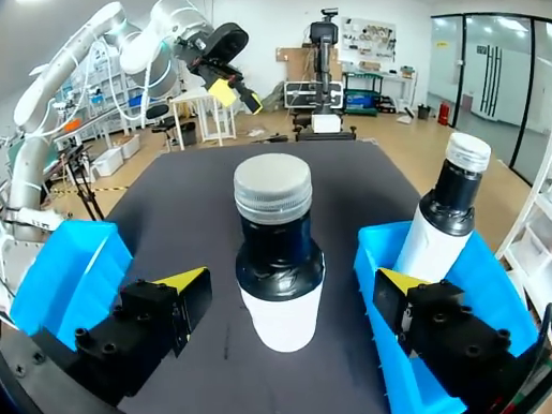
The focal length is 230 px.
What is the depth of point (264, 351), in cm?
19.6
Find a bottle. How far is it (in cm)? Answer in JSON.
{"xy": [280, 263], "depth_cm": 12.5}
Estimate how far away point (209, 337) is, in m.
0.202
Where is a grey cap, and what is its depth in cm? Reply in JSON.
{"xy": [273, 189], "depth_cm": 10.1}
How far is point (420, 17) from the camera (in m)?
3.053
